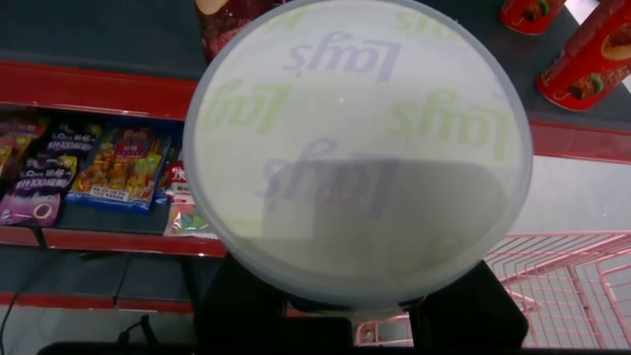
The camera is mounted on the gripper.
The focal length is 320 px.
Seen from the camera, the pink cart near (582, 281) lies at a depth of 68.2 cm.
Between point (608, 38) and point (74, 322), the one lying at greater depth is point (74, 322).
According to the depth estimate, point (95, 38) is 33.0 cm from the camera.
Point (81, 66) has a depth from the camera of 30.9 cm.
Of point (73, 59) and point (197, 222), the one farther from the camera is point (197, 222).
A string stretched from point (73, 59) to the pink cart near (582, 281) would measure 93.6 cm.
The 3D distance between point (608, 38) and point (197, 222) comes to 67.6 cm.
